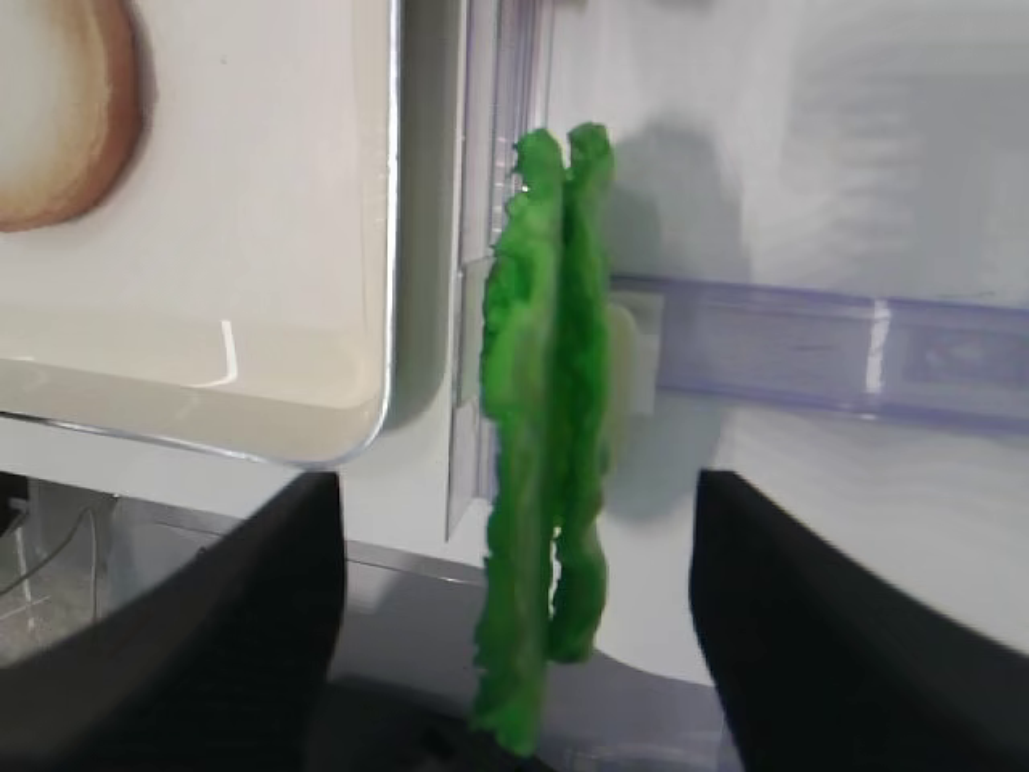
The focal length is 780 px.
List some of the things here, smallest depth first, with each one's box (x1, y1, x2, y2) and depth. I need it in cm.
brown round bread: [0, 0, 141, 233]; 23.4 cm
white tray: [0, 0, 399, 465]; 25.3 cm

